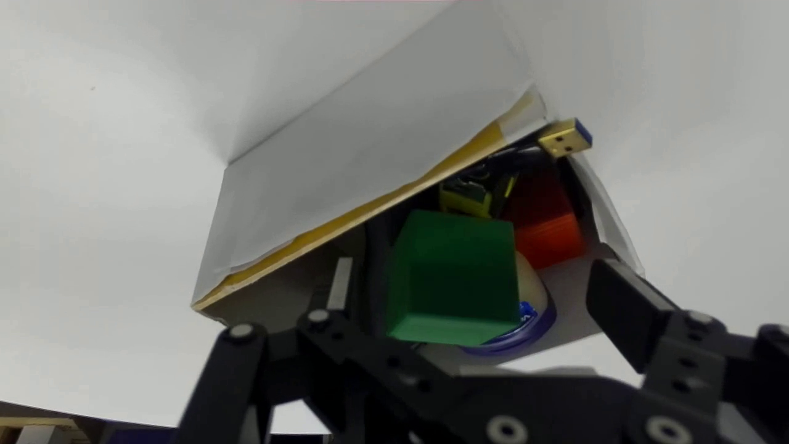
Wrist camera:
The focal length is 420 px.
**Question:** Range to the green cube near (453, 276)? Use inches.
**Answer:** 7.1in.

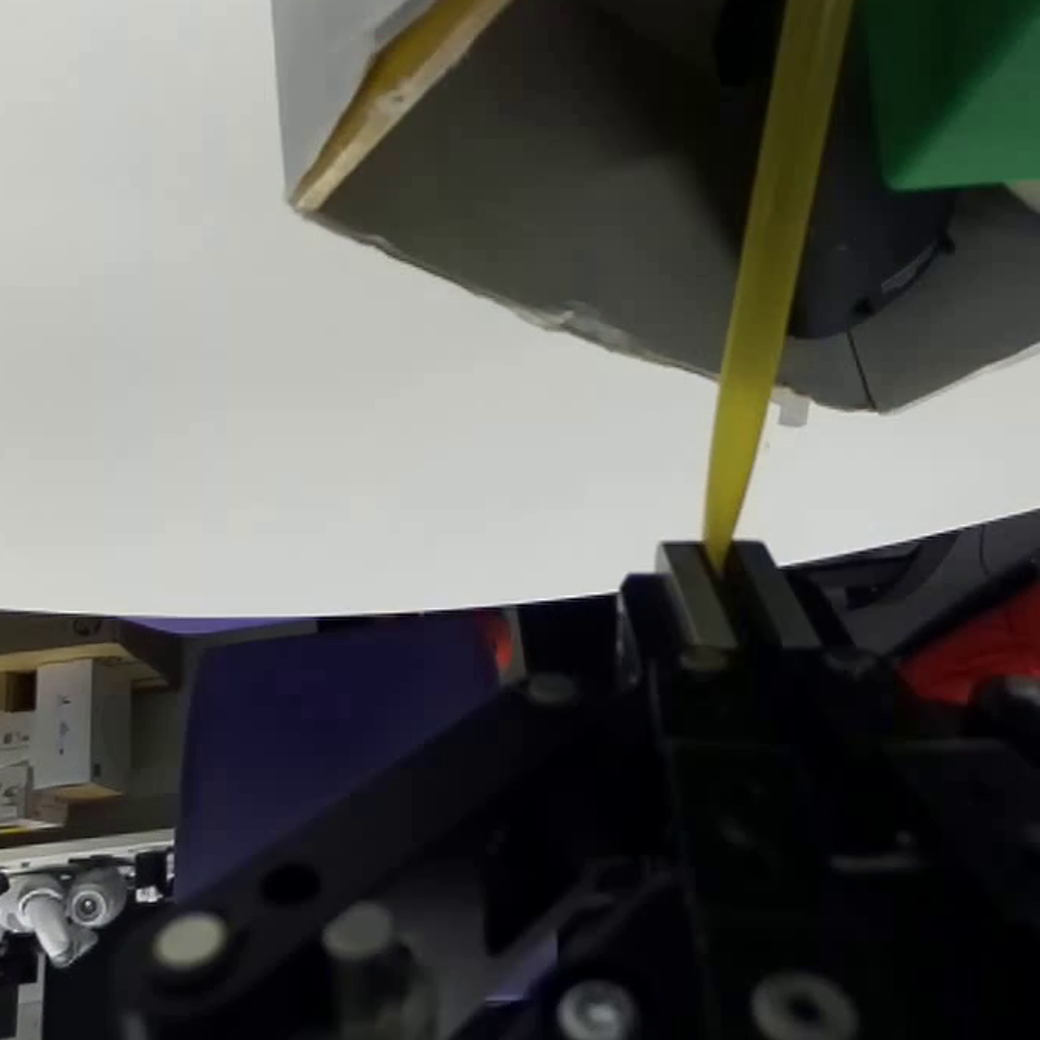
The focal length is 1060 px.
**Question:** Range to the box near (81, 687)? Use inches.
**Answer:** 74.4in.

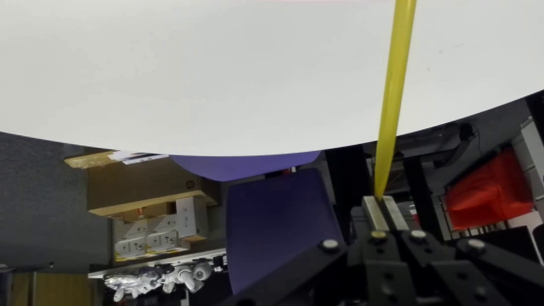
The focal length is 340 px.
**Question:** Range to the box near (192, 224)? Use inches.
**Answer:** 72.8in.

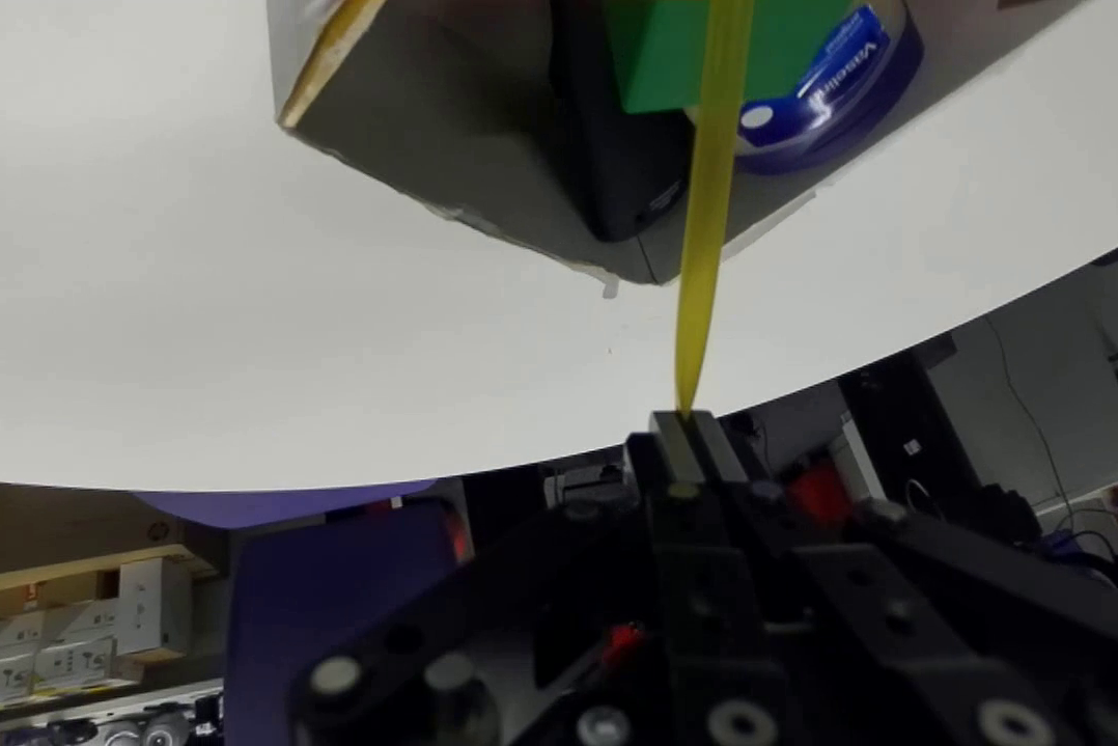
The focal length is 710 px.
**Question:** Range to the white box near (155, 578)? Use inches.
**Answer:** 69.8in.

